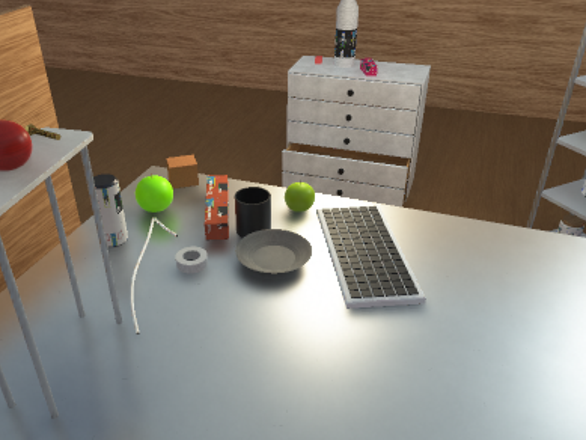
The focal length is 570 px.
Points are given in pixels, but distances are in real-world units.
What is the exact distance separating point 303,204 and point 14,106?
0.70 metres

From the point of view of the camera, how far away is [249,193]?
111.1 cm

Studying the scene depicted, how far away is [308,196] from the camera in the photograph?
114.9 cm

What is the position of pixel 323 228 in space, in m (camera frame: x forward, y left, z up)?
(1.107, -0.057, -0.017)

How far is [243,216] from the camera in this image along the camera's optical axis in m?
1.07

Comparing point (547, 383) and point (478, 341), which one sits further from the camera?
point (478, 341)

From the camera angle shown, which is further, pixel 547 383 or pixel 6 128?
pixel 547 383

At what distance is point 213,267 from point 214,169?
185.4 centimetres

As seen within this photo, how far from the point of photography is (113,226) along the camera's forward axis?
103.6cm

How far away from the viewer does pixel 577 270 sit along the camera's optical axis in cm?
102.6

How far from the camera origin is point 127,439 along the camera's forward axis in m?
0.70

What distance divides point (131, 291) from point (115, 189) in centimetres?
19.5

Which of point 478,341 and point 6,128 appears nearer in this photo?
point 6,128

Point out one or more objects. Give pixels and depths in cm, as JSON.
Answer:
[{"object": "plate", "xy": [273, 250], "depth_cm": 105.3}, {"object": "can", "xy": [110, 210], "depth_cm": 101.7}, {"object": "keyboard", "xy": [368, 258], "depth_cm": 101.6}]

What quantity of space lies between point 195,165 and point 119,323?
1.542 ft

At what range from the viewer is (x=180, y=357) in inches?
32.33

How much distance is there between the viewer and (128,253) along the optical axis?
1.04 meters

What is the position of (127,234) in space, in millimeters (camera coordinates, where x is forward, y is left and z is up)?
(1077, 322, -28)
